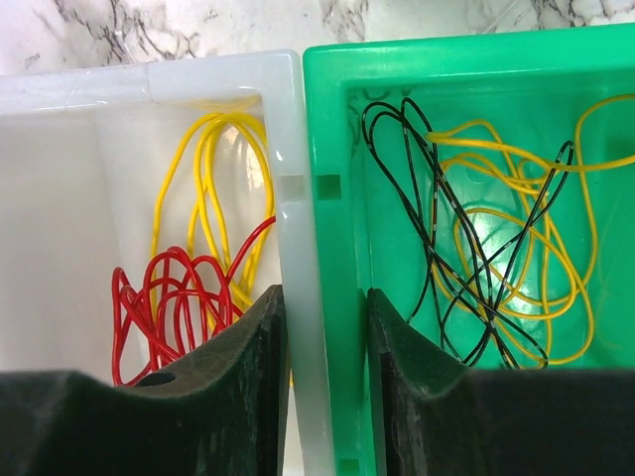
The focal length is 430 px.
How far off is the surface at [3, 21] from the surface at [54, 182]? No need to be exact. Answer: My estimate is 9 cm.
How far off is the surface at [258, 180] from the surface at [198, 367]? No need to be exact. Answer: My estimate is 13 cm.
How far off is the surface at [613, 145] from the surface at [6, 296]? No need to be exact. Answer: My estimate is 23 cm.
The surface at [198, 367] and the surface at [6, 296]: how much farther off is the second one? No need to be exact. Answer: The surface at [6, 296] is 7 cm farther back.
What's the camera depth reading for the surface at [288, 308]? No need to be exact. Answer: It's 12 cm away.
the depth at the surface at [54, 182]? No need to be exact. Answer: Maybe 17 cm.
Find the depth of the surface at [613, 145]. No need to be exact. Answer: Approximately 16 cm.
